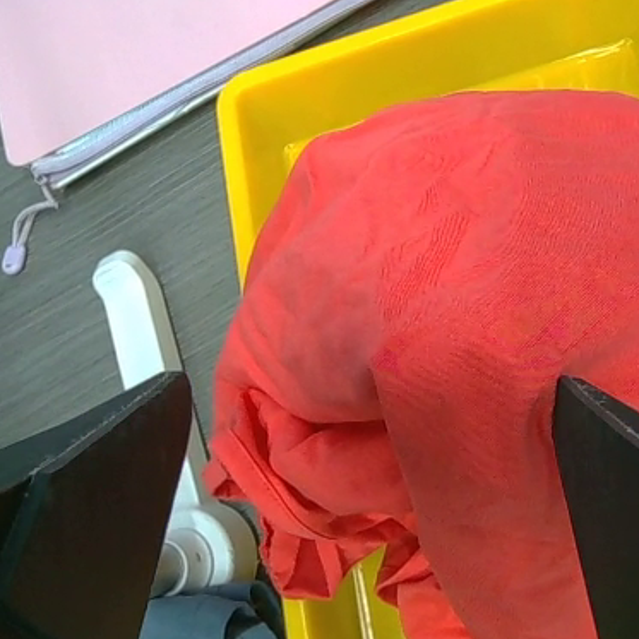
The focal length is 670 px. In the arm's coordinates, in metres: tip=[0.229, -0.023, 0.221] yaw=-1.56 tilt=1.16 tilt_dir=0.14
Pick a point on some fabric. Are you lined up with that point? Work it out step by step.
Fabric: at (470, 249)
Spot straight below the gripper: (386, 399)
Error right in the image ≈ 0.021 m
Error up in the image ≈ 0.037 m
Image right, in the arm's axes = (cos(yaw), sin(yaw)) = (cos(-1.56), sin(-1.56)) = (0.011, -1.000)
Image up, in the arm's axes = (-sin(yaw), cos(yaw)) = (1.000, 0.011)
Move = error right * image right + error up * image up = 0.021 * (0.011, -1.000) + 0.037 * (1.000, 0.011) = (0.037, -0.021) m
Goal = tip + move = (0.229, -0.023) + (0.037, -0.021) = (0.266, -0.044) m
Distance to move = sqrt(0.037^2 + (-0.021)^2) = 0.043 m
Lined up (within 0.02 m)? 0.043 >= 0.02, so no
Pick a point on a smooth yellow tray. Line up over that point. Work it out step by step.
Smooth yellow tray: at (610, 19)
Spot straight below the gripper: (386, 399)
Error right in the image ≈ 0.076 m
Error up in the image ≈ 0.224 m
Image right, in the arm's axes = (cos(yaw), sin(yaw)) = (cos(-1.56), sin(-1.56)) = (0.011, -1.000)
Image up, in the arm's axes = (-sin(yaw), cos(yaw)) = (1.000, 0.011)
Move = error right * image right + error up * image up = 0.076 * (0.011, -1.000) + 0.224 * (1.000, 0.011) = (0.225, -0.074) m
Goal = tip + move = (0.229, -0.023) + (0.225, -0.074) = (0.454, -0.097) m
Distance to move = sqrt(0.225^2 + (-0.074)^2) = 0.237 m
Lined up before moving (within 0.02 m)? 0.237 >= 0.02, so no
